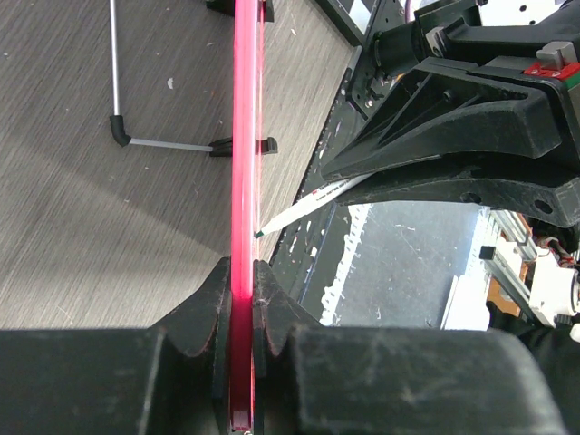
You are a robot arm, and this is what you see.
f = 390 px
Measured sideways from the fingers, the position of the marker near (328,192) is 5.0 centimeters right.
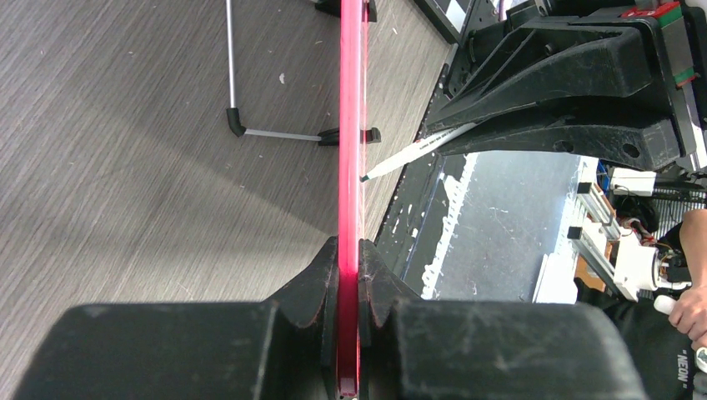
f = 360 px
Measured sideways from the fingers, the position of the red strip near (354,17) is 0.3 centimeters right.
